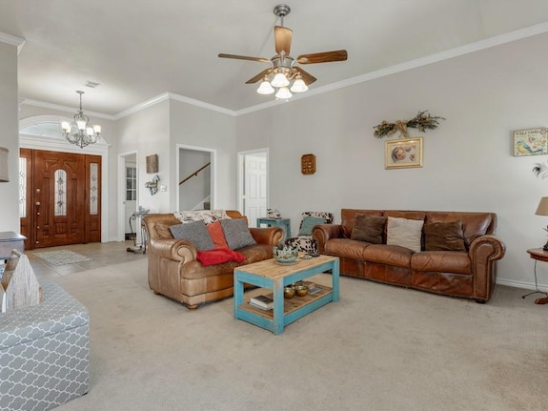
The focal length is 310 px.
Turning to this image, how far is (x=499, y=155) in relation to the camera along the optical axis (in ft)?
12.1

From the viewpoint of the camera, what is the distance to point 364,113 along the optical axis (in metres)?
4.86

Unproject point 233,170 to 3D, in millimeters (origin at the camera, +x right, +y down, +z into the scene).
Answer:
(-909, -789, 6878)

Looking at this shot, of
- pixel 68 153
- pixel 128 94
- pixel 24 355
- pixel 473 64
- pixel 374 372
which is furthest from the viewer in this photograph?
pixel 68 153

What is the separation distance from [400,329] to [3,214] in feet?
14.9

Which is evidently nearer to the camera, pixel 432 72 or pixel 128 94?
pixel 432 72

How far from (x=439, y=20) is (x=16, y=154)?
17.0ft

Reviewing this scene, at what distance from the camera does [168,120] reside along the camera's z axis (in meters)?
5.73

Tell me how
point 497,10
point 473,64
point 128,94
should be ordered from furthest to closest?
point 128,94, point 473,64, point 497,10

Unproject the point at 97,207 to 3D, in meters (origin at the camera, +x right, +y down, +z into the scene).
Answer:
(-4.07, 0.04, 7.21)

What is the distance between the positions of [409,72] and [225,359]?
14.4 feet

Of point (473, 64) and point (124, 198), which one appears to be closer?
point (473, 64)

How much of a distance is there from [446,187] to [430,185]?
0.68ft

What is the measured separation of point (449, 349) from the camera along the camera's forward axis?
7.06ft

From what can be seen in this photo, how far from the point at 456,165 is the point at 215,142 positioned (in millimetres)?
4522

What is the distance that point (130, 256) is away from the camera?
568cm

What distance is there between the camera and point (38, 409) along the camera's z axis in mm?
1576

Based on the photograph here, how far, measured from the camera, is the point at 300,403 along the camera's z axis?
1.61m

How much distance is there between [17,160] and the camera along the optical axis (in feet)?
12.4

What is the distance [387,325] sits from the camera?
8.39ft

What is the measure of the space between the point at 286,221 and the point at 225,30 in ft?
11.2

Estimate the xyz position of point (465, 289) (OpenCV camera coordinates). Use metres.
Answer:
(2.00, 0.87, 3.14)

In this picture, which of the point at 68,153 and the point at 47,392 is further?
the point at 68,153
